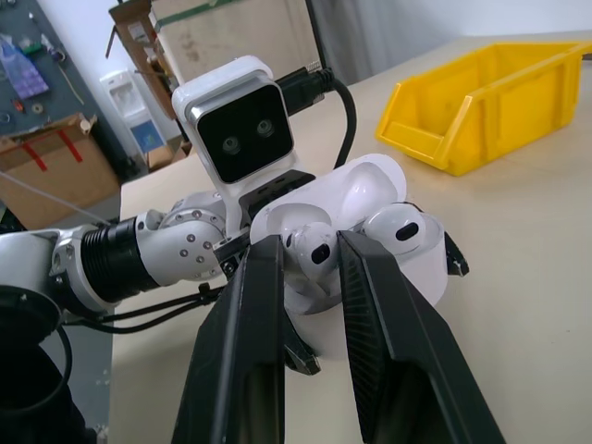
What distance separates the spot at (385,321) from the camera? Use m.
0.063 m
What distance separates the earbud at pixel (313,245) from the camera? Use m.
0.099 m
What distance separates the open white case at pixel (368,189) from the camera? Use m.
0.116 m
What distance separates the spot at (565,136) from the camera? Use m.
0.362 m
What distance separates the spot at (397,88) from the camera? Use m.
0.427 m
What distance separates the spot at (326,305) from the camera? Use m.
0.104 m
